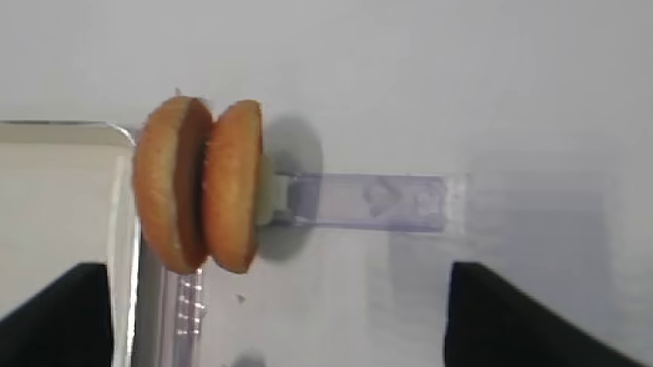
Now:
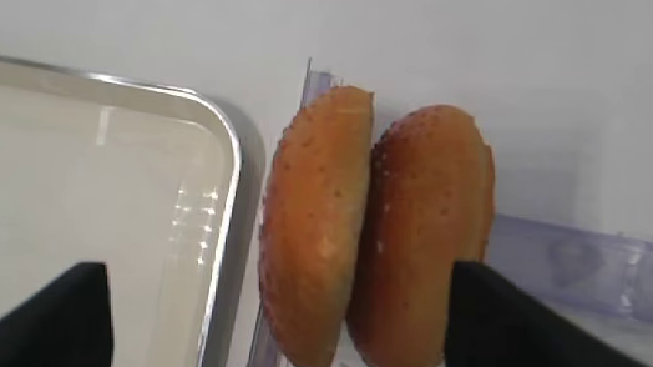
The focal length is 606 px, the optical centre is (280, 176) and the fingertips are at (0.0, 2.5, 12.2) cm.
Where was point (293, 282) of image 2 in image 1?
[144, 207]
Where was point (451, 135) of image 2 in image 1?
[238, 113]
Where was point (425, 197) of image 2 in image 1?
[221, 151]
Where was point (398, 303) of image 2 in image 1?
[214, 214]
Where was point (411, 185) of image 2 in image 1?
[215, 146]
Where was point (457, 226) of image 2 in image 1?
[238, 163]
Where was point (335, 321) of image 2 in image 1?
[170, 226]
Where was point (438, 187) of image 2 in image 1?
[227, 143]
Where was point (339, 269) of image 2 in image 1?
[163, 192]
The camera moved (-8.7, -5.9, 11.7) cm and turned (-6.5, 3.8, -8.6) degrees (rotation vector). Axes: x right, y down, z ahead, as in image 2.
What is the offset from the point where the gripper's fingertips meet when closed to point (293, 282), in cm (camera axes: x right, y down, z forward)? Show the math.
Same point in image 1: (144, 207)
Lens distortion: small
With the camera's turn undone = (144, 207) rotated by (6.5, -3.8, 8.6) degrees = (103, 114)
Disparity in x = 103 - 293 = -190 px
Pixels from centre = 103 - 280 = -177 px
Depth = (focal length * move right - pixels from centre * move ahead) / disparity = (606 * (-8.7) - (-177) * 11.7) / (-190) = (-5272.2 - (-2070.9)) / (-190) = -3201.3 / (-190) = 16.8 cm
Right of the camera = (x - centre x) * depth / focal length = (293 - 280) * 16.8 / 606 = 0.4 cm
Down from the camera = (y - centre y) * depth / focal length = (282 - 176) * 16.8 / 606 = 2.9 cm
From the fingertips = (right, down, depth) - fingertips = (0.4, 2.9, 16.8) - (0.0, 2.5, 12.2) = (0.4, 0.4, 4.6) cm
Between the fingers? no
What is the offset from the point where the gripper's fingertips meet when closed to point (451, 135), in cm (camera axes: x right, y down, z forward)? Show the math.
Same point in image 1: (238, 113)
Lens distortion: small
With the camera's turn undone = (238, 113) rotated by (6.5, -3.8, 8.6) degrees = (212, 33)
Disparity in x = 212 - 451 = -239 px
Pixels from centre = 212 - 280 = -68 px
Depth = (focal length * move right - pixels from centre * move ahead) / disparity = (606 * (-8.7) - (-68) * 11.7) / (-239) = (-5272.2 - (-795.6)) / (-239) = -4476.6 / (-239) = 18.7 cm
Right of the camera = (x - centre x) * depth / focal length = (451 - 280) * 18.7 / 606 = 5.3 cm
Down from the camera = (y - centre y) * depth / focal length = (135 - 176) * 18.7 / 606 = -1.3 cm
From the fingertips = (right, down, depth) - fingertips = (5.3, -1.3, 18.7) - (0.0, 2.5, 12.2) = (5.3, -3.8, 6.5) cm
Between the fingers? no
